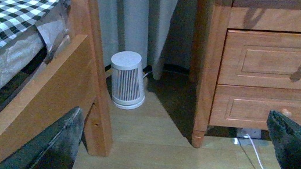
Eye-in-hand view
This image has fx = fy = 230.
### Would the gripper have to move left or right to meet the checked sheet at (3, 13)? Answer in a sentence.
Measured against the claw, the checked sheet at (3, 13) lies left.

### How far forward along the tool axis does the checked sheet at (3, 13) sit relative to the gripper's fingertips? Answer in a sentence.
The axial distance from the jaws to the checked sheet at (3, 13) is 0.224 m.

